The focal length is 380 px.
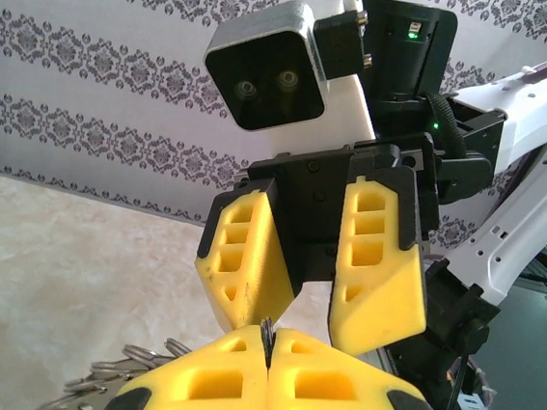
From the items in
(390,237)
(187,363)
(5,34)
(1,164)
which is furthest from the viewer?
(1,164)

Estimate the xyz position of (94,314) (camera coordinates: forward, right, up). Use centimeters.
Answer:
(41.8, -20.2, -12.4)

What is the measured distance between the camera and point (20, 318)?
385 millimetres

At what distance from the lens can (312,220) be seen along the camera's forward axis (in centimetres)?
18.8

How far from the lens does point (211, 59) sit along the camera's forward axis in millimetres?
151

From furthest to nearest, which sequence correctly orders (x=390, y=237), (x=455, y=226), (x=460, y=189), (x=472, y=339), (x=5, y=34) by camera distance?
(x=455, y=226) → (x=5, y=34) → (x=472, y=339) → (x=460, y=189) → (x=390, y=237)

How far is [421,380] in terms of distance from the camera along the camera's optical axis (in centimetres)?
45.8

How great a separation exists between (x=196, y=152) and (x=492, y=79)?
0.528 meters

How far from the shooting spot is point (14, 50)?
59.9cm

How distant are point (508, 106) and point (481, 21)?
0.424 m

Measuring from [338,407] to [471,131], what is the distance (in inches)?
9.77

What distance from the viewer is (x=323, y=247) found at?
0.191m

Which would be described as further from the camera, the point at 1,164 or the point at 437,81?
the point at 1,164

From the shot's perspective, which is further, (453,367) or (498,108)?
(453,367)

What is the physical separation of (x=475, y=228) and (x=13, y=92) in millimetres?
891

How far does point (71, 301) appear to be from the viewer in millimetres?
425

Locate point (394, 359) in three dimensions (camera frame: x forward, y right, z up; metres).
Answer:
(0.486, 0.155, -0.199)

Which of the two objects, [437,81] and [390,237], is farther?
[437,81]

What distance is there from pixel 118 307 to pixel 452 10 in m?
0.651

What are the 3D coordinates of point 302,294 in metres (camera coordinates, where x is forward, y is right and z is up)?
(0.568, 0.043, -0.134)

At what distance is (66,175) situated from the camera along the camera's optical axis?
697mm

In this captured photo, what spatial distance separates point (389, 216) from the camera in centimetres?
13.2

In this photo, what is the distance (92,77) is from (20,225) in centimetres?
26.8
